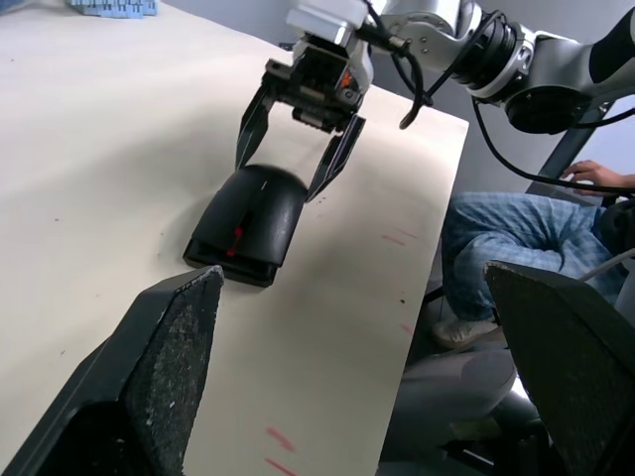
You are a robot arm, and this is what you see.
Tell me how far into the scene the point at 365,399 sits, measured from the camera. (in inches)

The z-distance from the camera to the point at 365,399 is 7.9 in.

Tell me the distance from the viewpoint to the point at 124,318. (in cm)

Along the camera's viewing axis, the point at 124,318 is 6.8 cm out.

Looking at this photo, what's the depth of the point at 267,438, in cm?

The estimated depth of the point at 267,438 from the camera is 17.3 cm.

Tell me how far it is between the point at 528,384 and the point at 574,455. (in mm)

In the real scene, the point at 528,384 and the point at 574,455 are separated by 17 mm, point to point.

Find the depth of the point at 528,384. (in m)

Along the camera's viewing axis, the point at 528,384 is 0.085 m out.

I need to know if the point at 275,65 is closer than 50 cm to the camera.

Yes.

